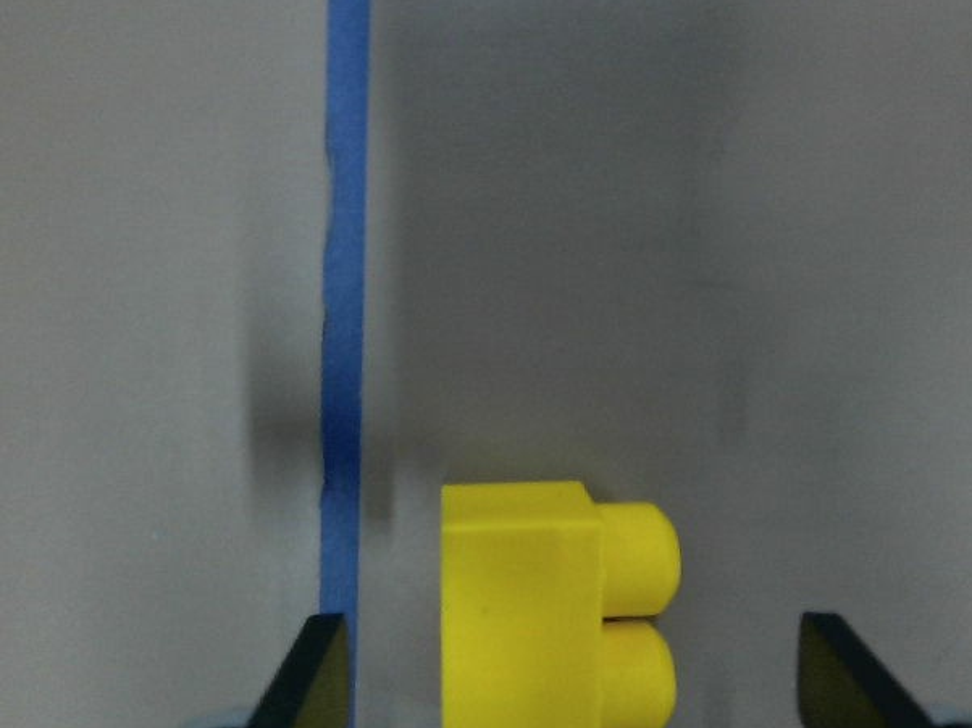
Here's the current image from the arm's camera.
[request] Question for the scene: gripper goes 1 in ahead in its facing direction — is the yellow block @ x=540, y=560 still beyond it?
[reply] No
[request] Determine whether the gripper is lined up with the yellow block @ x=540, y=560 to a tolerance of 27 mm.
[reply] Yes
